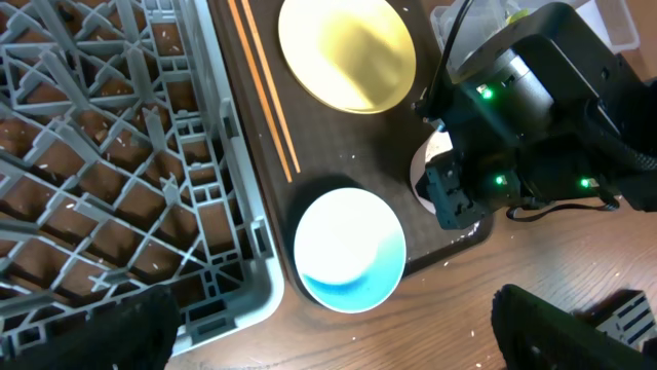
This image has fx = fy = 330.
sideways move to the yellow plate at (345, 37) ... 1.8 centimeters to the right
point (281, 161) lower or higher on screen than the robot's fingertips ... higher
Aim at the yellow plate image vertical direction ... up
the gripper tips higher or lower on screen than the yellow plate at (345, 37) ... lower
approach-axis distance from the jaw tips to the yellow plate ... 39.6 centimeters
